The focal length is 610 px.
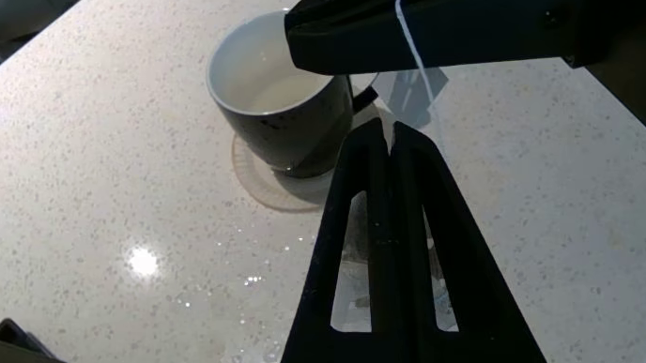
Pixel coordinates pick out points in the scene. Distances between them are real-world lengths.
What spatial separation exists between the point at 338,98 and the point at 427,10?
0.257 m

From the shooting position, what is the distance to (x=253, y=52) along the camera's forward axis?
0.408m

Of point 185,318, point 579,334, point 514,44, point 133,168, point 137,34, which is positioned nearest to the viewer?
point 514,44

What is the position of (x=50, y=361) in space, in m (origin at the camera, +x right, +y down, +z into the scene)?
(-0.166, 0.110, 0.376)

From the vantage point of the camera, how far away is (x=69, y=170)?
0.508 m

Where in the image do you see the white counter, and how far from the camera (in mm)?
(15,185), 511 mm

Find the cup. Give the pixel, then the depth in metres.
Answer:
(278, 100), 0.390 metres

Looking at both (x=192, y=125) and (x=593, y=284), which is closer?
(x=593, y=284)

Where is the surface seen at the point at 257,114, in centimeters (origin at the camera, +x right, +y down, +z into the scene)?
(-3.9, -4.0, 37.0)

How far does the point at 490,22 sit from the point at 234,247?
12.64 inches

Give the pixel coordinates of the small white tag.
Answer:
(416, 92)

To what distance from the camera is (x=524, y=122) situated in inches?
17.19

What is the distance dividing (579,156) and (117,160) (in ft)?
1.160

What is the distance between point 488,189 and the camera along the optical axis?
16.35 inches

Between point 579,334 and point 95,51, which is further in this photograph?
point 95,51

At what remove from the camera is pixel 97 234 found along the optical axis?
0.468 metres

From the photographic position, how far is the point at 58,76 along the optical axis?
1.875 ft

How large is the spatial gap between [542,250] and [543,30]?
26.3 cm

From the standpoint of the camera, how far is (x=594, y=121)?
1.388 feet

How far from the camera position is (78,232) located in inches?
18.62
